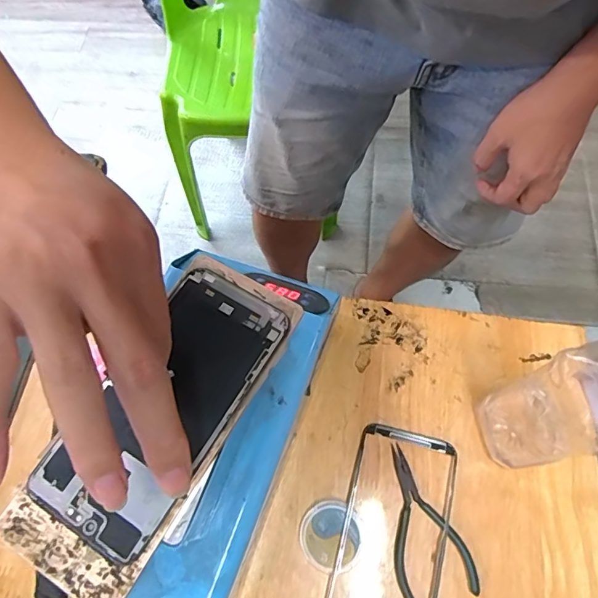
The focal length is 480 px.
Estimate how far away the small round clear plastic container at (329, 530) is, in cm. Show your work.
Edge pixels: (328, 499), (328, 571)
Actual size across the line of sight: about 5.4 cm
Apparent size = 571 - 499 = 72 px
Distance from the camera = focal length * actual size / apparent size = 480 * 5.4 / 72 = 36.0 cm
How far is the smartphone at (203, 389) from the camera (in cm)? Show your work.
Edge pixels: (243, 289), (75, 534)
Actual size across the line of sight: about 16.8 cm
Apparent size = sqrt((243 - 75)^2 + (534 - 289)^2) = 297 px
Distance from the camera = focal length * actual size / apparent size = 480 * 16.8 / 297 = 27.2 cm
